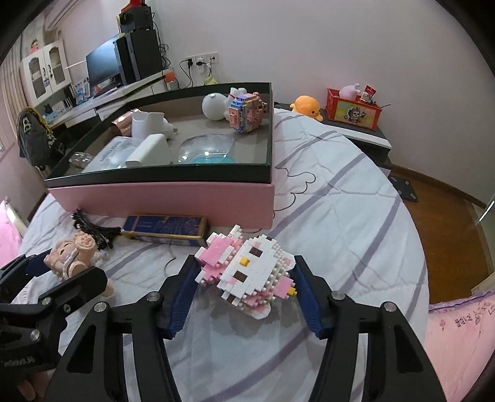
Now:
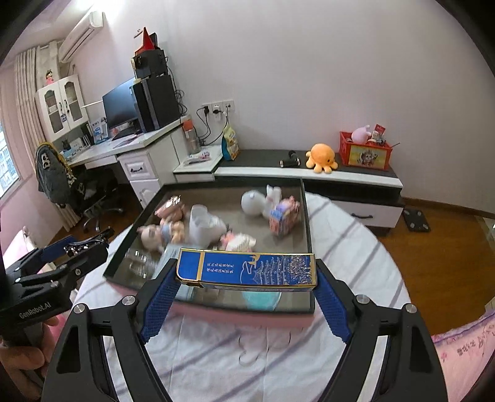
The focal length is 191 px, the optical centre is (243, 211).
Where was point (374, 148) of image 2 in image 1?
[362, 106]
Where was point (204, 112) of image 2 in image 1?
[188, 64]
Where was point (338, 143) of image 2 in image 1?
[325, 99]
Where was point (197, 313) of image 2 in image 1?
[121, 200]
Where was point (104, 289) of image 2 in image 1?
[52, 208]
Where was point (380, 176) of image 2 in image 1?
[367, 134]
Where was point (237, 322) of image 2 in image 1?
[166, 210]
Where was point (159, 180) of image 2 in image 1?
hidden
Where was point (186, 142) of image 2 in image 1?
hidden
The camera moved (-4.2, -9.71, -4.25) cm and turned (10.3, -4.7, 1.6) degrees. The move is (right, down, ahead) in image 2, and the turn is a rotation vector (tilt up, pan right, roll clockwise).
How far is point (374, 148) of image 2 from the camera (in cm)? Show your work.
In image 1: (362, 106)
Lens distortion: too large to triangulate
Depth ≈ 89.8 cm
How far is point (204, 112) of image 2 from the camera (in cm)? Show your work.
In image 1: (188, 64)
Lens distortion: too large to triangulate
Depth ≈ 125.0 cm
